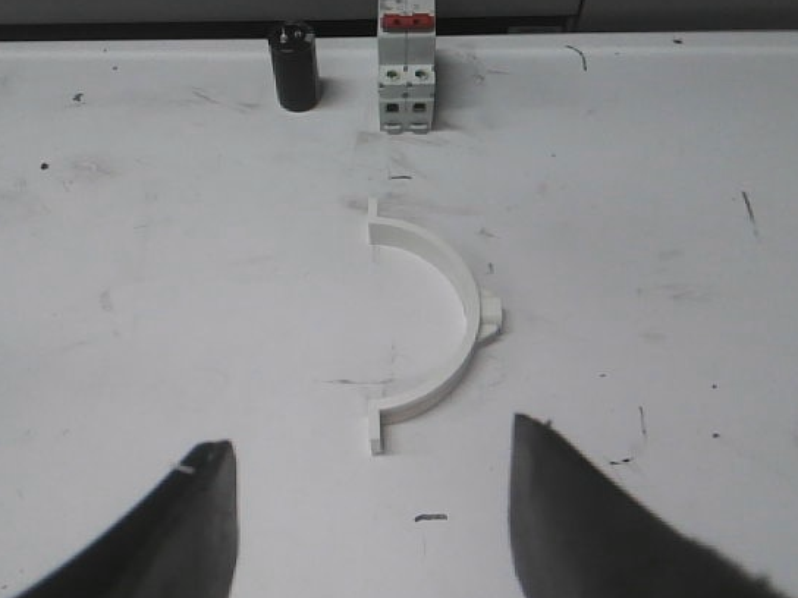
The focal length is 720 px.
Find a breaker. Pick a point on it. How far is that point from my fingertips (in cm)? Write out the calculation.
Where the fingertips would meet: pixel (382, 490), depth ≈ 11.7 cm
Breaker: pixel (405, 9), depth ≈ 44.2 cm
Ahead = object depth − fingertip depth = 44.2 − 11.7 = 32.5 cm
Right of the fingertips ≈ 2.3 cm
Down from the fingertips ≈ -20.4 cm
Straight-line distance = √(ahead² + right² + down²) = √(32.5² + 2.3² + (-20.4)²) = 38.4 cm
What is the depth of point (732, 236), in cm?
42.6
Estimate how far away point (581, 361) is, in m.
0.388
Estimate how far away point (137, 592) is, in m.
0.073
